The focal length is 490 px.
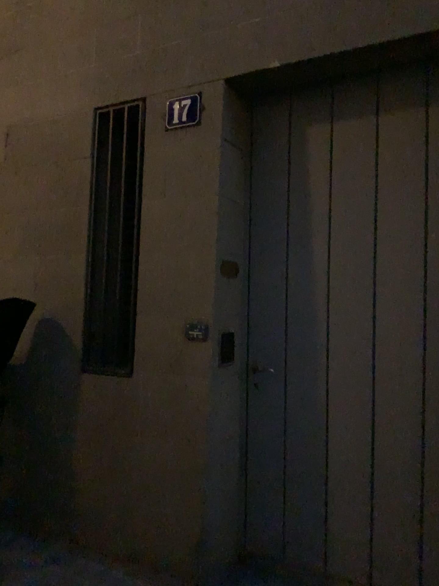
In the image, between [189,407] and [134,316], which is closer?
[189,407]

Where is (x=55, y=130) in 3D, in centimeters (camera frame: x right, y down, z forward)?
(-96, -91, 284)

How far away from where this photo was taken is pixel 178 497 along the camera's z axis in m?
2.25

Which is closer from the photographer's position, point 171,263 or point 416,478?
point 416,478

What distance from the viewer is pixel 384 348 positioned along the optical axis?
2.13m

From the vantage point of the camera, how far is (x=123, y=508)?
94.4 inches

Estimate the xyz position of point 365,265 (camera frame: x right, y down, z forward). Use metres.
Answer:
(0.66, -0.09, 2.18)

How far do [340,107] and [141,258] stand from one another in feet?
3.91

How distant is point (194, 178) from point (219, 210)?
0.66 ft

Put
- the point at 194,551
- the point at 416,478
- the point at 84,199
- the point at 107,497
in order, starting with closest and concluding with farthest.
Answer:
the point at 416,478
the point at 194,551
the point at 107,497
the point at 84,199

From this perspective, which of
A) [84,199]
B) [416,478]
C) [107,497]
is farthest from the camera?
[84,199]

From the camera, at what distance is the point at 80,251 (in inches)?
106

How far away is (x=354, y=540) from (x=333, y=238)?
136cm

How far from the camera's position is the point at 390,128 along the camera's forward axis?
2.14m

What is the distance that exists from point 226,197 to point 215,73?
59 cm

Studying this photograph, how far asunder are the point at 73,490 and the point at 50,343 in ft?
2.58

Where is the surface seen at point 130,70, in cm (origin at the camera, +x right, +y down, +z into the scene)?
(-47, -114, 258)

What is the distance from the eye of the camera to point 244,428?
95.4 inches

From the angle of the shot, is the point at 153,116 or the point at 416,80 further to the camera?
the point at 153,116

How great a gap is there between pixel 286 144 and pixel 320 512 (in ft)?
5.75

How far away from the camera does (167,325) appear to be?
2.35 metres

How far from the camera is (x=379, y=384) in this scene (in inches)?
84.3

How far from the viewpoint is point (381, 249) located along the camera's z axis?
2148mm
